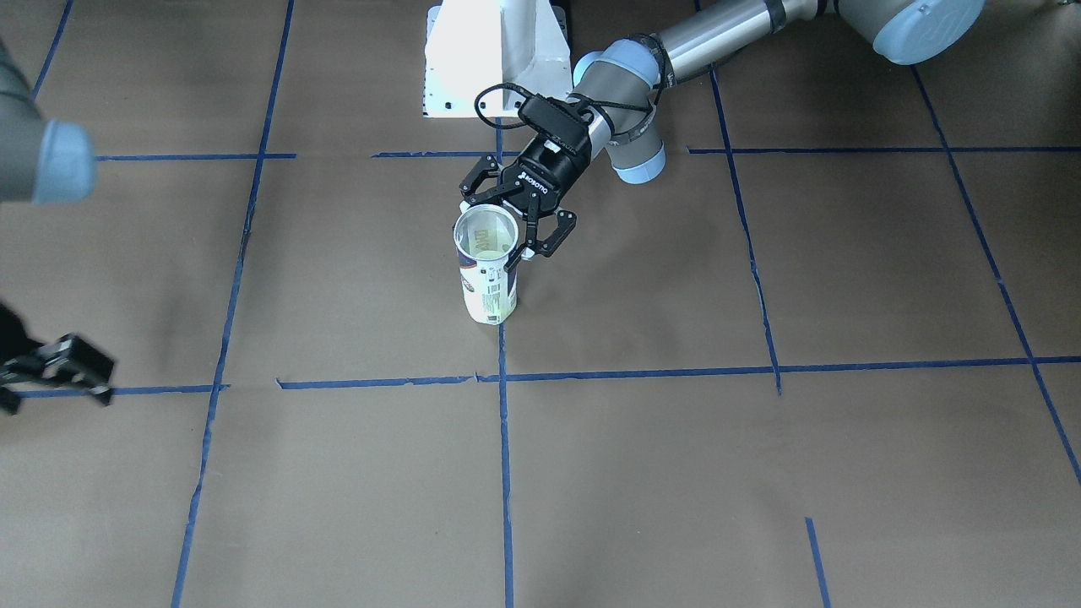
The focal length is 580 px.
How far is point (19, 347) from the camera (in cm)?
50.9
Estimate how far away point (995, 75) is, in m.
1.128
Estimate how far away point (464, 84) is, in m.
1.042
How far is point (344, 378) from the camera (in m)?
0.824
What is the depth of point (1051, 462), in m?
0.816
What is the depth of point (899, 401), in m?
0.849
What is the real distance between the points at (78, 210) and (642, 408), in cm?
92.3
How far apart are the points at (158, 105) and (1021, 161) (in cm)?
152.6
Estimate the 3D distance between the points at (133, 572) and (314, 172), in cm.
61.6
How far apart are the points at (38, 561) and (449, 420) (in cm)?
52.2
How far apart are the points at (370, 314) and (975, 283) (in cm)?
95.2
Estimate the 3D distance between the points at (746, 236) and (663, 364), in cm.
27.4
